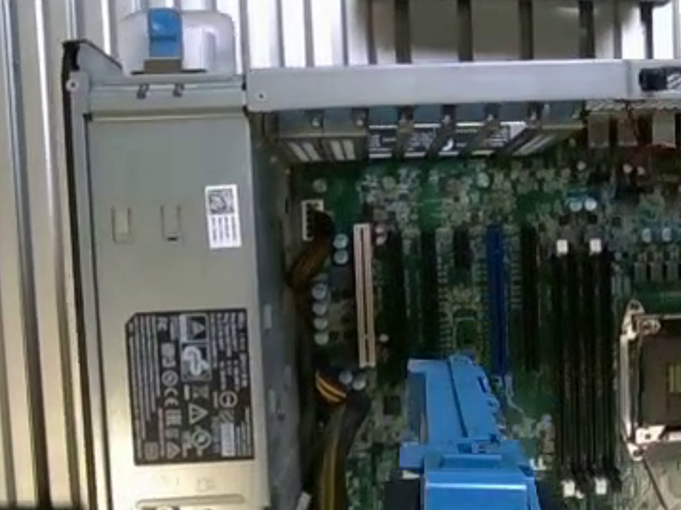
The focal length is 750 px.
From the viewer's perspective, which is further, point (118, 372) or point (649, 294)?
point (649, 294)

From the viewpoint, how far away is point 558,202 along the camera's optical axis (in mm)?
459

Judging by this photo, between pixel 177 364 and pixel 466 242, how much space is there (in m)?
0.205

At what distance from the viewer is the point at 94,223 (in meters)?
0.319

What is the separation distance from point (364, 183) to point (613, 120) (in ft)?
0.509

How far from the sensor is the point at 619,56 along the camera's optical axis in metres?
0.475

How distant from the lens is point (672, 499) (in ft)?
1.506

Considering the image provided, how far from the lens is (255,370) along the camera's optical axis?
0.317m

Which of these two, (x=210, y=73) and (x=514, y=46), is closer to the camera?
(x=210, y=73)

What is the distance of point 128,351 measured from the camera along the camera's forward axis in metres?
0.319

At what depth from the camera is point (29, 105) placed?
48.8cm

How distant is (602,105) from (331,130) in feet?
0.413

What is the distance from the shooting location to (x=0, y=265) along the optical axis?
0.491m

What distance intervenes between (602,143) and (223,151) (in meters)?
0.242

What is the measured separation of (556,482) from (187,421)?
0.843 ft

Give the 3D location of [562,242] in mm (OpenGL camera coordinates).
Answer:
(134, 8, -442)

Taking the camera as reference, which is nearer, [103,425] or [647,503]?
[103,425]

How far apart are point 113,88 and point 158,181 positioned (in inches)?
1.62

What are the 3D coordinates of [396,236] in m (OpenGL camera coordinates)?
(0.035, 0.011, -0.455)

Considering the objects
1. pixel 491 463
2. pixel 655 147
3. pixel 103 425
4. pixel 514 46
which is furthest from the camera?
pixel 514 46

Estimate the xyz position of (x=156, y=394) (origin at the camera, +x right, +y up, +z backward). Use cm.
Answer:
(-7.6, -5.9, -31.9)

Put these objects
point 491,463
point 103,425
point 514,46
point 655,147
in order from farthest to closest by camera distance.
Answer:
point 514,46, point 655,147, point 103,425, point 491,463

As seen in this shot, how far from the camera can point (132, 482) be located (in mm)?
320
